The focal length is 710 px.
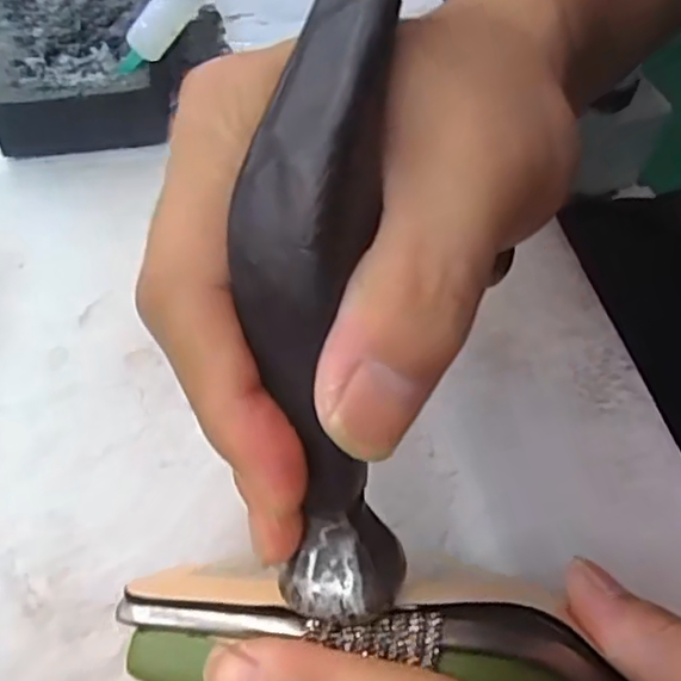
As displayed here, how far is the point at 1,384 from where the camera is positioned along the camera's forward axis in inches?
10.74

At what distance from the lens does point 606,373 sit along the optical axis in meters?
0.281

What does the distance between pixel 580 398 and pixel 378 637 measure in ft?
0.494

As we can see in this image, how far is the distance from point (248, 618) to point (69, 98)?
23.9 centimetres

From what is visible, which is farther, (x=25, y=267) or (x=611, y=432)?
(x=25, y=267)

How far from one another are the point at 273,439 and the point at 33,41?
0.273 metres

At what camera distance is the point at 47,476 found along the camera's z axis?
25.5cm

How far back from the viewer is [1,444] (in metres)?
0.262

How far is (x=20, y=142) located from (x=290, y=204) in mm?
247

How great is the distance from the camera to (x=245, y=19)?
38.0 centimetres

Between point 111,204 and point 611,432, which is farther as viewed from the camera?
point 111,204

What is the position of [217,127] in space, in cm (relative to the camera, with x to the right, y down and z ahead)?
(-2.4, -4.3, 13.9)

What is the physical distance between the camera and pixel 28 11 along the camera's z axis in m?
0.335

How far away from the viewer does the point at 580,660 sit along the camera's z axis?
0.176 meters

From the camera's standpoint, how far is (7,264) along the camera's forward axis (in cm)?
29.9

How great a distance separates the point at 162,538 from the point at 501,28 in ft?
0.629

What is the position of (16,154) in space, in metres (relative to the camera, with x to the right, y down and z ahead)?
(-0.150, -0.087, 0.325)

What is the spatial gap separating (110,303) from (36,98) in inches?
3.82

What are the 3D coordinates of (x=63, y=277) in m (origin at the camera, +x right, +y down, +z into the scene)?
(-0.116, -0.027, 0.298)

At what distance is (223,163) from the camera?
0.138 metres
